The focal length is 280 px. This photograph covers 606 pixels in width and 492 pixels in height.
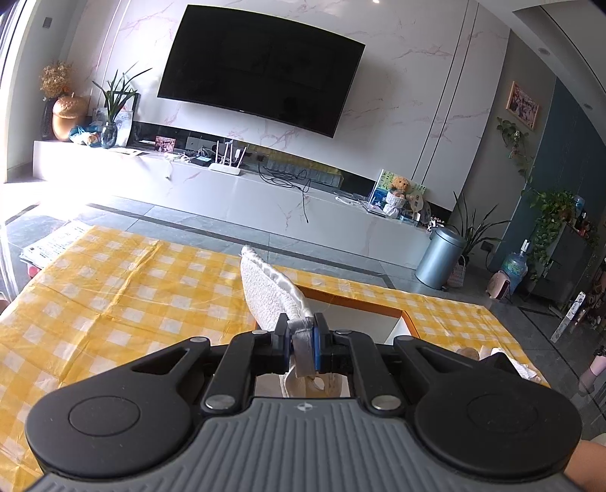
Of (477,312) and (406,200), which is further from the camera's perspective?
(406,200)

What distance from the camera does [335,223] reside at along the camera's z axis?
1.80 meters

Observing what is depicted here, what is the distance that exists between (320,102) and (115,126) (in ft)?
4.53

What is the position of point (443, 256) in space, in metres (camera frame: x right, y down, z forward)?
(0.934, 0.023, 1.746)

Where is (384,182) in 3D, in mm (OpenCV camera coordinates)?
(575, -501, 1934)

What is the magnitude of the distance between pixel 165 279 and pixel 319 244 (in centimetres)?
144.1

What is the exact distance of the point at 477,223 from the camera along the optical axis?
7.154 ft

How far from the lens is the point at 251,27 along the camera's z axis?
51.27 inches

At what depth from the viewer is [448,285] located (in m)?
1.92

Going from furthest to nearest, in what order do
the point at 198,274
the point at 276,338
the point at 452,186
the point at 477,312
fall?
1. the point at 452,186
2. the point at 477,312
3. the point at 198,274
4. the point at 276,338

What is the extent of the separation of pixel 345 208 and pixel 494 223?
156.1 centimetres

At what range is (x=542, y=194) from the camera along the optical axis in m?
1.92

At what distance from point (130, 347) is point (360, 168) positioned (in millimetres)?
1861

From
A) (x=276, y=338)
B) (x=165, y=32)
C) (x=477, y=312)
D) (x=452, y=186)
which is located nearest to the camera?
(x=276, y=338)

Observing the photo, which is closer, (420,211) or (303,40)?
(303,40)

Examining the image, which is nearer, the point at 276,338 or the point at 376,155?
the point at 276,338

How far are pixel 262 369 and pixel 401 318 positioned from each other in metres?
0.33

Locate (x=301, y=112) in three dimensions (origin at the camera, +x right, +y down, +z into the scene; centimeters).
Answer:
(-1.8, -86.3, 159.5)

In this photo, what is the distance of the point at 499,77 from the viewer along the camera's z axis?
5.144 feet

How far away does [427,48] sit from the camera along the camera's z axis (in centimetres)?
149.6

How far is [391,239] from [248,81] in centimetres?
139.9

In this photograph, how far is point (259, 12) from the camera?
4.386 feet

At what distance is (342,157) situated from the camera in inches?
73.32
